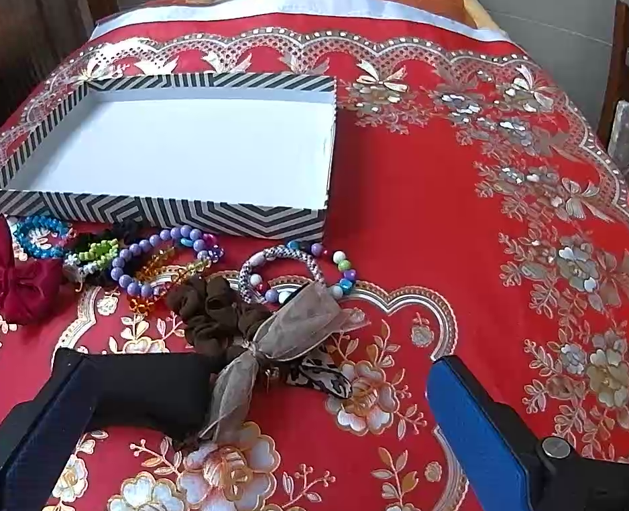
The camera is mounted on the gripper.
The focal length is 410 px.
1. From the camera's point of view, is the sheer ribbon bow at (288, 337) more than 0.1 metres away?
yes
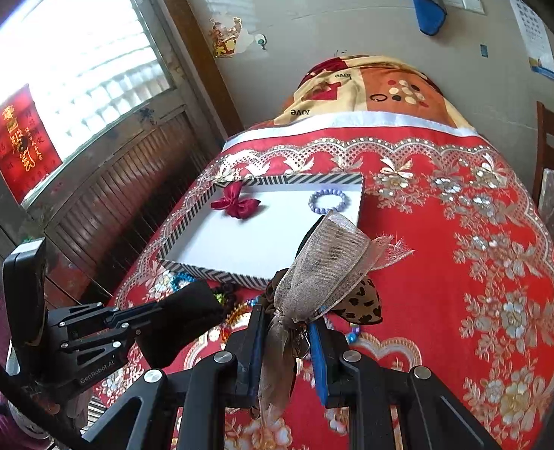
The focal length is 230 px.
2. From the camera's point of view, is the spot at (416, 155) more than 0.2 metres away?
yes
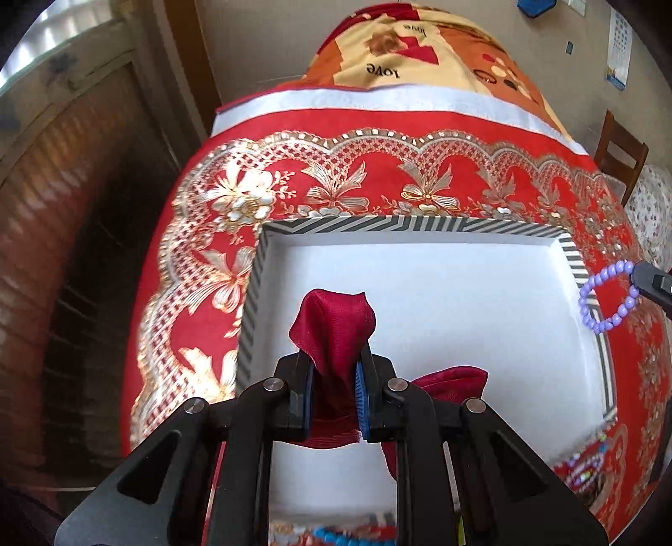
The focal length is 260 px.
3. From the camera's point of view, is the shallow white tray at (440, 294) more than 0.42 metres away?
no
